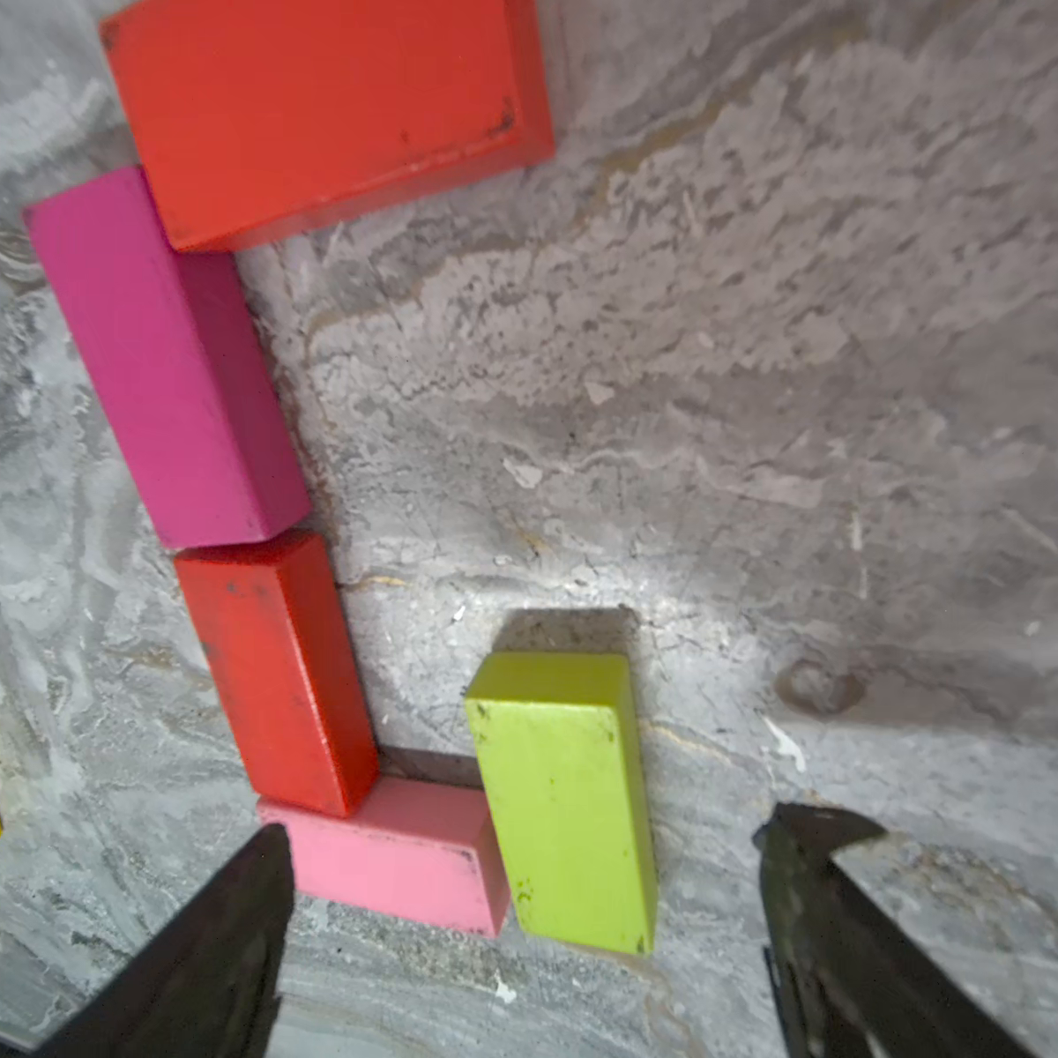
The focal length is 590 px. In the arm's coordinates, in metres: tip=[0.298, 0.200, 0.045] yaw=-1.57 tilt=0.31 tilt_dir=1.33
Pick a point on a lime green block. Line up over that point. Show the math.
Lime green block: pixel (561, 798)
Spot straight below the gripper: (563, 777)
Offset right in the image: about -0.001 m
Offset up in the image: about -0.005 m
Image right, in the arm's axes = (cos(yaw), sin(yaw)) = (cos(-1.57), sin(-1.57)) = (0.001, -1.000)
Image up, in the arm's axes = (-sin(yaw), cos(yaw)) = (1.000, 0.001)
Move = offset right * image right + offset up * image up = -0.001 * (0.001, -1.000) + (-0.005) * (1.000, 0.001) = (-0.005, 0.001) m
New position = tip + move = (0.298, 0.200) + (-0.005, 0.001) = (0.293, 0.201) m
Length of the move = sqrt((-0.005)^2 + 0.001^2) = 0.005 m
Lined up before the move (within 0.02 m)? 0.005 < 0.02, so yes
